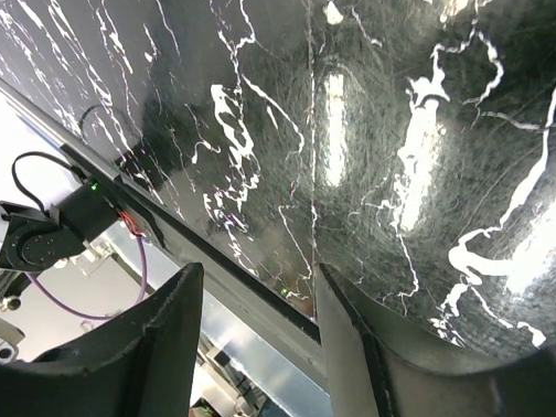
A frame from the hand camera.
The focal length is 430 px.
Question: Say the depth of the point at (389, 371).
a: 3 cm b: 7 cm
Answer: b: 7 cm

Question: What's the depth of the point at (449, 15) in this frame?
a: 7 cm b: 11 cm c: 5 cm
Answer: b: 11 cm

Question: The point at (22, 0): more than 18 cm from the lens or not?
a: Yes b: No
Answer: a: Yes

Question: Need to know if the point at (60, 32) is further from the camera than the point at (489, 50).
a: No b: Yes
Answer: b: Yes

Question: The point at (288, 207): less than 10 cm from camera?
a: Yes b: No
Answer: b: No

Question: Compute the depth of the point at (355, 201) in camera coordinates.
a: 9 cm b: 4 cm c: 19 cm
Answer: c: 19 cm

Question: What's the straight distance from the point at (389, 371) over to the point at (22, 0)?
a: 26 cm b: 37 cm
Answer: b: 37 cm

